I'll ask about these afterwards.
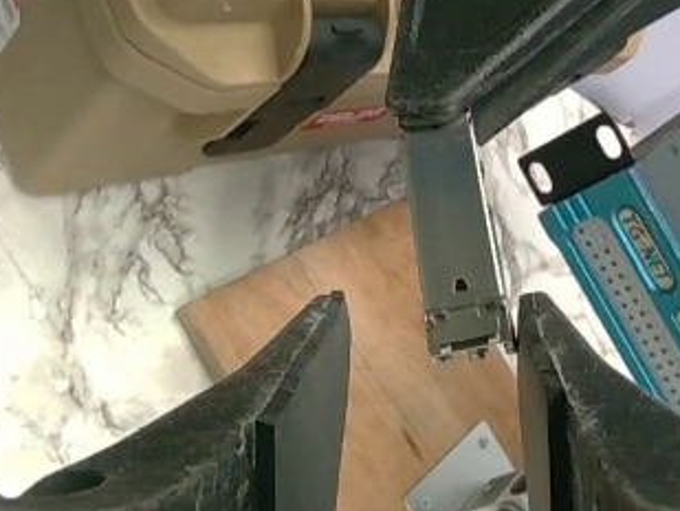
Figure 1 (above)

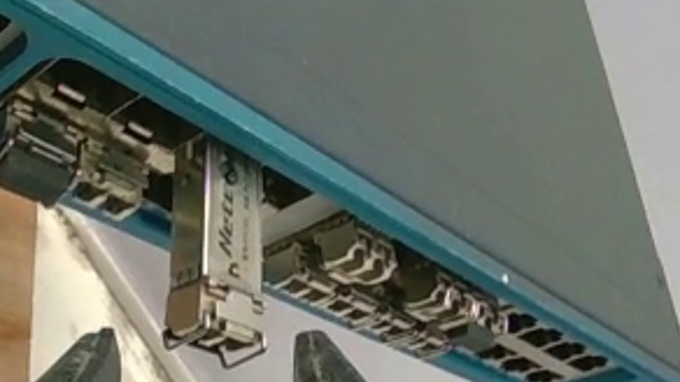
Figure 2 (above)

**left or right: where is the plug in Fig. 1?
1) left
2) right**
2

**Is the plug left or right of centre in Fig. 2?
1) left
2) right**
1

